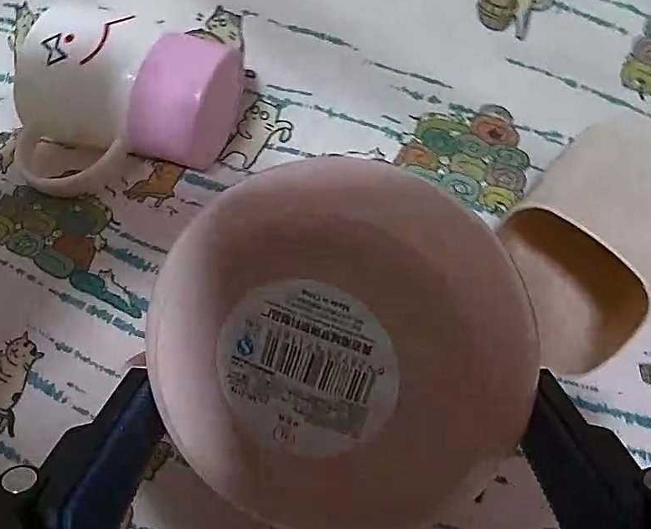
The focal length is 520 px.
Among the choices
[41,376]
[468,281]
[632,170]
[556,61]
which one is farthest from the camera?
[556,61]

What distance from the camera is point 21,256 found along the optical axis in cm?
21.1

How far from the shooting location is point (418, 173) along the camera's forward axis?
27.8cm

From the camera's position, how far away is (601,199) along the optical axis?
6.90 inches

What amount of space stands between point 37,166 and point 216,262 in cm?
20.4

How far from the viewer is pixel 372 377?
0.10m

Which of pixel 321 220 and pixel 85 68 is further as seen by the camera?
pixel 85 68

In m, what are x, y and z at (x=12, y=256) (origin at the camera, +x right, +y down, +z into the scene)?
(-0.147, -0.002, 0.210)

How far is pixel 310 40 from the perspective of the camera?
0.814ft

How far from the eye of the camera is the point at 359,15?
23.1 centimetres

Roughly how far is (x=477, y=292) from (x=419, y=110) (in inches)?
7.24

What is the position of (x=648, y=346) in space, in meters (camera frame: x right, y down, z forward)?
(0.158, 0.043, 0.215)

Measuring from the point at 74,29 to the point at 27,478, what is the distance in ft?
0.72

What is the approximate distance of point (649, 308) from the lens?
0.15 metres

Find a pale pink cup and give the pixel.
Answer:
[348,331]

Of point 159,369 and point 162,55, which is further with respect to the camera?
point 162,55

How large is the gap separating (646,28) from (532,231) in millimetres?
120

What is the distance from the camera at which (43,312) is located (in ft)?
0.64
